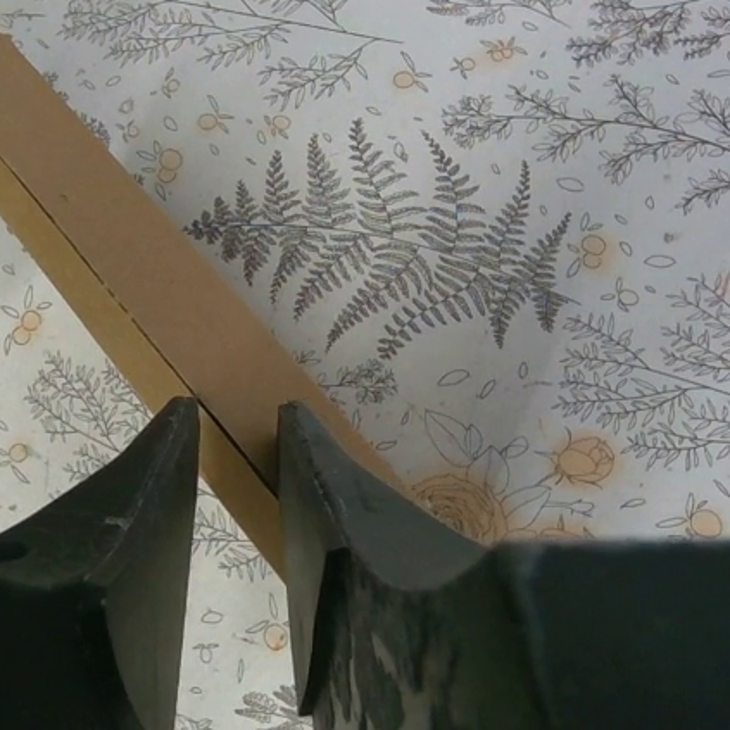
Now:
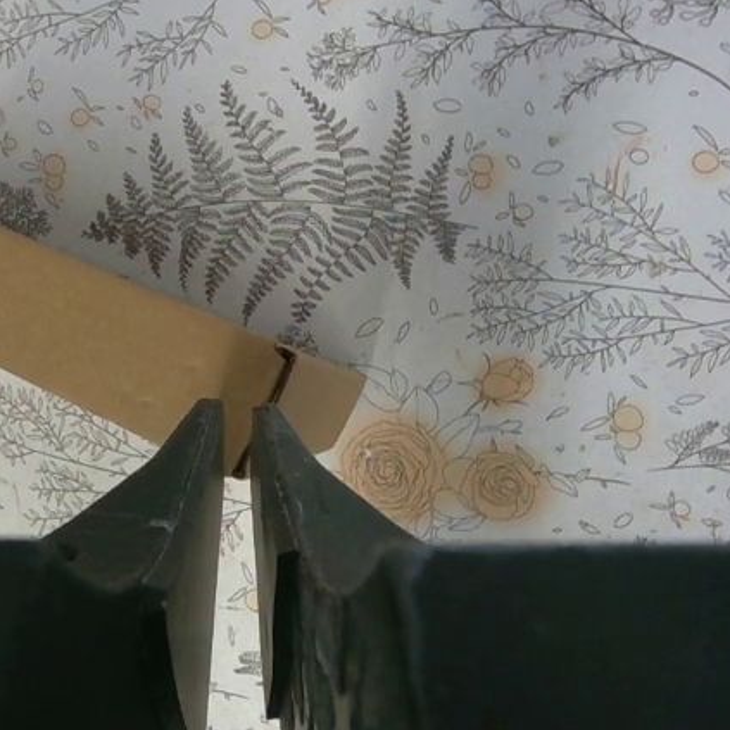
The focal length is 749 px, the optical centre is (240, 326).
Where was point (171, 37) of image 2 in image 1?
[314, 68]
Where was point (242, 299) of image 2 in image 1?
[330, 324]
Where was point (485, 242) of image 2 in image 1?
[586, 319]
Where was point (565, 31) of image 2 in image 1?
[695, 141]
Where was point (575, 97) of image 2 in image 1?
[696, 202]
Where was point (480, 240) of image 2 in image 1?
[581, 316]
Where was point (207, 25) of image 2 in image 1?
[351, 65]
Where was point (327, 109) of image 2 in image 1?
[451, 163]
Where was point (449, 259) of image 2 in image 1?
[547, 328]
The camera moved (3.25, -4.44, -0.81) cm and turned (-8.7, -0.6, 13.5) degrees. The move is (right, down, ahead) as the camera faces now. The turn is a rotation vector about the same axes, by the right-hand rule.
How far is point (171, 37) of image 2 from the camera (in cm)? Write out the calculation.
Same point in image 1: (314, 68)
Lens distortion: small
With the camera's turn undone = (314, 68) rotated by (8.7, 0.6, -13.5) degrees = (247, -79)
Disparity in y = -79 - 37 = -116 px
Pixels from centre = -79 - 326 = -405 px
Depth = (focal length * move down - pixels from centre * move ahead) / disparity = (749 * (-4.44) - (-405) * (-0.81)) / (-116) = (-3325.56 - 328.05) / (-116) = -3653.61 / (-116) = 31.5 cm
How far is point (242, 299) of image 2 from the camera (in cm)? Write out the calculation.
Same point in image 1: (330, 324)
Lens distortion: small
With the camera's turn undone = (330, 324) rotated by (8.7, 0.6, -13.5) degrees = (323, 188)
Disparity in y = 188 - 299 = -111 px
Pixels from centre = 188 - 326 = -138 px
Depth = (focal length * move down - pixels from centre * move ahead) / disparity = (749 * (-4.44) - (-138) * (-0.81)) / (-111) = (-3325.56 - 111.78) / (-111) = -3437.34 / (-111) = 31.0 cm
